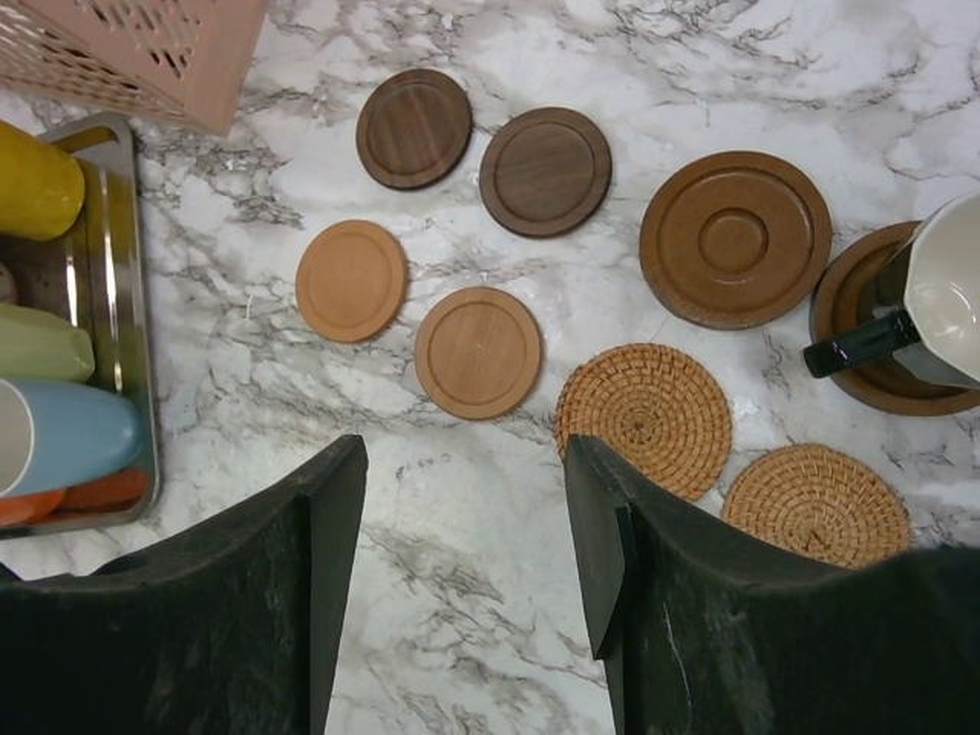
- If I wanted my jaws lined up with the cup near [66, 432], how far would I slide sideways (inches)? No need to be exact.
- Should be 11 inches to the left.
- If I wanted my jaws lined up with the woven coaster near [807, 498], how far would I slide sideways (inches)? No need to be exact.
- Should be 7 inches to the right.
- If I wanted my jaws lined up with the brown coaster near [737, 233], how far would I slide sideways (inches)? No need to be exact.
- Should be 6 inches to the right.
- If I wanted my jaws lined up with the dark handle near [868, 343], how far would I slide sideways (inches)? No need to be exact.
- Should be 6 inches to the right.
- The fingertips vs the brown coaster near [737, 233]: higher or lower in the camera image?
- The fingertips are lower in the camera image.
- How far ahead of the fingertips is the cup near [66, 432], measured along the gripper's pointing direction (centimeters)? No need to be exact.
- 15 centimeters more.
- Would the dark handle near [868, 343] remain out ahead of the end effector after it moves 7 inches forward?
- no
